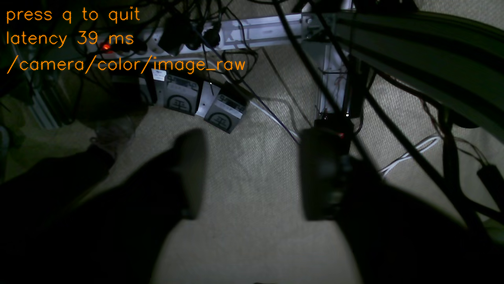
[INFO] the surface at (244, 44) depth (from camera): 0.490 meters
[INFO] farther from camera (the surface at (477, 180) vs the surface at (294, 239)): The surface at (294, 239)
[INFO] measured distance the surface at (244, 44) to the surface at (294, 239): 0.878 meters
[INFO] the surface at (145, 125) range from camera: 0.688 meters
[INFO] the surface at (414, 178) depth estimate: 0.758 meters
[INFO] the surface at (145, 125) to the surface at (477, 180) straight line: 1.160 meters
